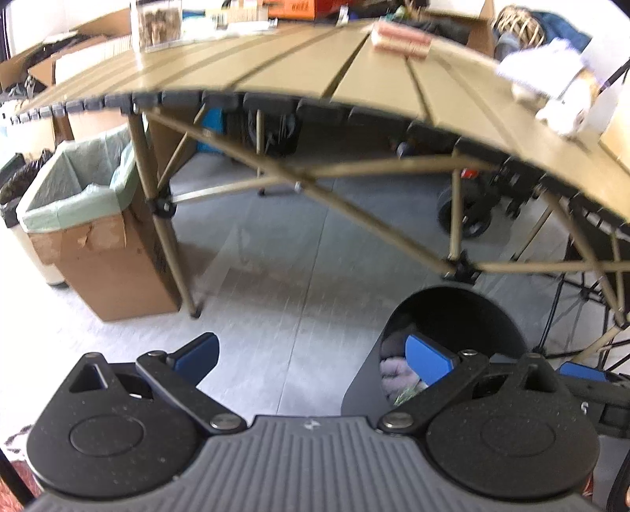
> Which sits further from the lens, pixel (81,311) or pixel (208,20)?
Pixel (81,311).
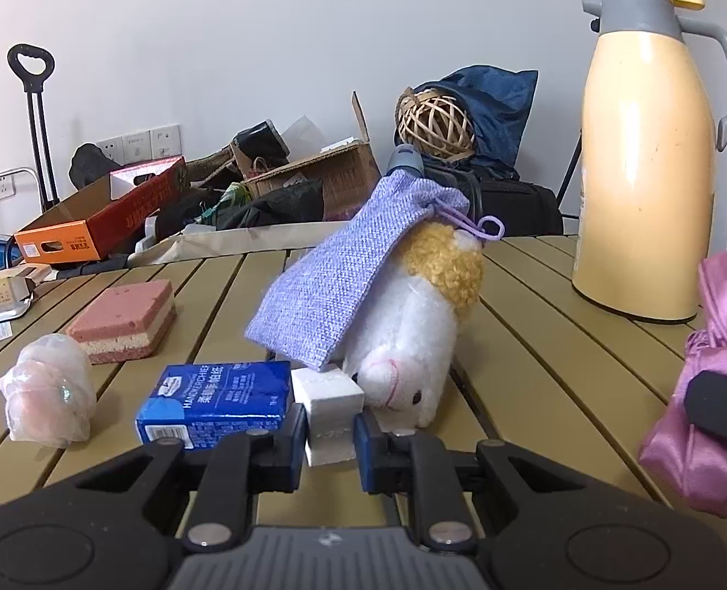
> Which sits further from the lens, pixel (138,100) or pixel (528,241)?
Pixel (138,100).
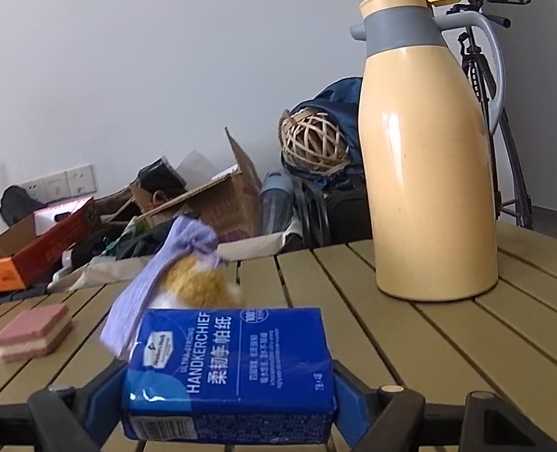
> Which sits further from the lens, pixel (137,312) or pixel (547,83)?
Pixel (547,83).
